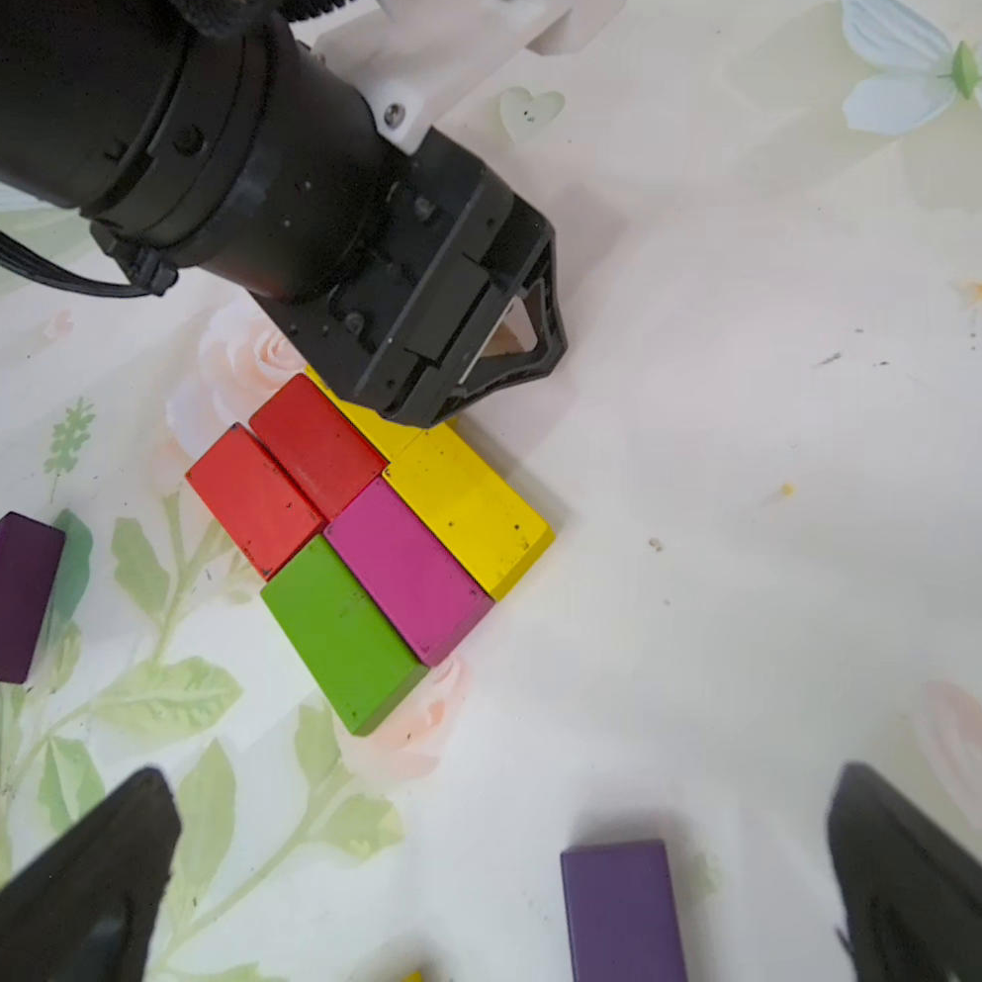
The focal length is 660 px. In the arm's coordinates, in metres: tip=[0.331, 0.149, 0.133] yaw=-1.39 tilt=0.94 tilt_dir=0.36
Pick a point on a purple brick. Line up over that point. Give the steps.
Purple brick: pixel (619, 903)
Spot straight below the gripper: (595, 779)
Gap right in the image ~ 0.007 m
Gap up in the image ~ -0.028 m
Image right, in the arm's axes = (cos(yaw), sin(yaw)) = (cos(-1.39), sin(-1.39)) = (0.180, -0.984)
Image up, in the arm's axes = (-sin(yaw), cos(yaw)) = (0.984, 0.180)
Move = gap right * image right + gap up * image up = 0.007 * (0.180, -0.984) + (-0.028) * (0.984, 0.180) = (-0.026, -0.012) m
Target = tip + move = (0.331, 0.149) + (-0.026, -0.012) = (0.305, 0.137) m
Length of the move = sqrt((-0.026)**2 + (-0.012)**2) = 0.029 m
Lined up already (within 0.02 m)? 0.029 >= 0.02, so no
